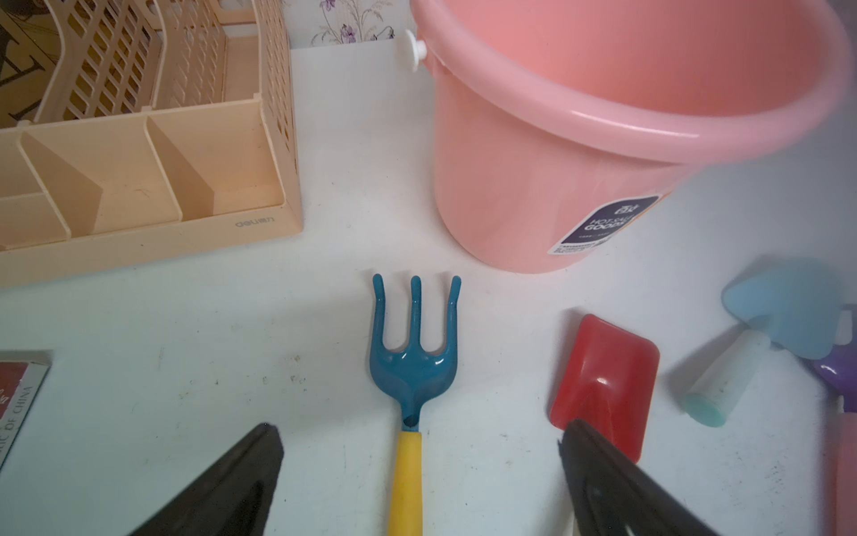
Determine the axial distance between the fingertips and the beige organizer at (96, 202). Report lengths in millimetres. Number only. 190
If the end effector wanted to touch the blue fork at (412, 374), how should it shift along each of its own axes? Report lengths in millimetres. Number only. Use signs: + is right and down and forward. (-9, 91, 112)
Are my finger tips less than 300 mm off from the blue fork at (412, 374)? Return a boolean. true
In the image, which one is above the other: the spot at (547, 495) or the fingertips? the fingertips
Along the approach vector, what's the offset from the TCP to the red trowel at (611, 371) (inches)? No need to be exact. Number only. 5
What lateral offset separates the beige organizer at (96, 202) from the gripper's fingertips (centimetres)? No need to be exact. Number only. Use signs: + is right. -28
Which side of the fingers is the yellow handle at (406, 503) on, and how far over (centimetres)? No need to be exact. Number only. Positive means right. -1
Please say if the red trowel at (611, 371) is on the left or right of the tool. right
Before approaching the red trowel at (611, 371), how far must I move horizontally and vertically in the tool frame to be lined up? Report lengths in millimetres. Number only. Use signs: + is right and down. (154, 95)
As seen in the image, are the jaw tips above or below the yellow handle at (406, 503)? above
